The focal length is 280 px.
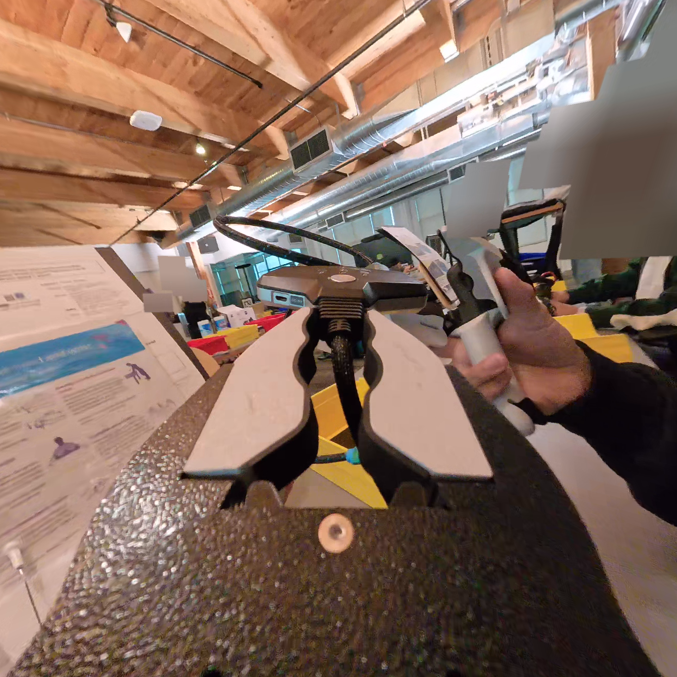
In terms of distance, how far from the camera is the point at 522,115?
4501mm

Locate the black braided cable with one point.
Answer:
[342, 360]

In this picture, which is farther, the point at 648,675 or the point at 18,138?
the point at 18,138

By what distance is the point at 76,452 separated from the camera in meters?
0.303

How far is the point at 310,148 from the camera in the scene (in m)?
3.672

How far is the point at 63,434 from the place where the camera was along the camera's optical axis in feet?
0.997

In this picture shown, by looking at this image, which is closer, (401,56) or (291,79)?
(291,79)

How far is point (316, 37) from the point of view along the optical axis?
2891 millimetres

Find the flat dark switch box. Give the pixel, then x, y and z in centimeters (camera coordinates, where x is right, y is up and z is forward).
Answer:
(340,285), at (0.1, 2.9, 15.5)

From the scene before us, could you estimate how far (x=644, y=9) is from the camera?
2.162 metres

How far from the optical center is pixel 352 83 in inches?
145.65

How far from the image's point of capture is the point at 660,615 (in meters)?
0.240

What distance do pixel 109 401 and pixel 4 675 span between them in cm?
22.2

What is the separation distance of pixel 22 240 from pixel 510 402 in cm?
756.2

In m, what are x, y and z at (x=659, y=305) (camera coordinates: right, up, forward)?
(0.846, 0.088, 0.749)

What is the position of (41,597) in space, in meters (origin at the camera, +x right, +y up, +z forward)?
(-0.249, -0.217, 0.238)

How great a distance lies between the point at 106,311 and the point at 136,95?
3.712 metres

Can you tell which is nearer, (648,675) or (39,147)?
(648,675)

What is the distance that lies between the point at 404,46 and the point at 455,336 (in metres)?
4.611
